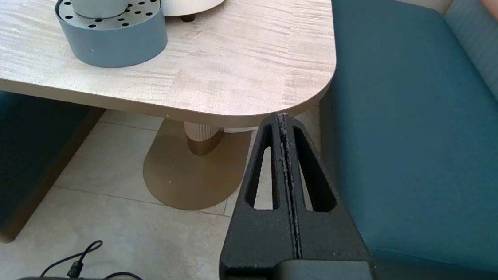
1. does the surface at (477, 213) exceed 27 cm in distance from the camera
yes
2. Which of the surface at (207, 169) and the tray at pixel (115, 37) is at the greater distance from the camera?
the surface at (207, 169)
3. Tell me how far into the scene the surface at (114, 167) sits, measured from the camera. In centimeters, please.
about 106 cm
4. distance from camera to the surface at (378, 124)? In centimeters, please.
about 76 cm
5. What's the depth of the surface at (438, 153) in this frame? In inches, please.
about 28 in
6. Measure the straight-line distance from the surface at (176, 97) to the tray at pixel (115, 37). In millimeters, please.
about 94 mm
